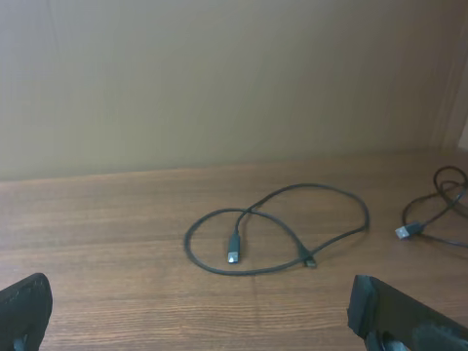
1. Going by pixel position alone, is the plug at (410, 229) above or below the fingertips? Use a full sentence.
The plug at (410, 229) appears above the fingertips in the photo.
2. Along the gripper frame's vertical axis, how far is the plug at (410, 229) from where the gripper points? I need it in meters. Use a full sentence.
The gripper's vertical error to the plug at (410, 229), expressed in its own frame, is 0.155m down.
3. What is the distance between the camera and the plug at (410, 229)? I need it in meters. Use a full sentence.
In this image, the depth of the plug at (410, 229) is roughly 0.394m.
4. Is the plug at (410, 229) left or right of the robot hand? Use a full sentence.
The side of the gripper that the plug at (410, 229) is on is the right.
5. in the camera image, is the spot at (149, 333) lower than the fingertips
Yes.
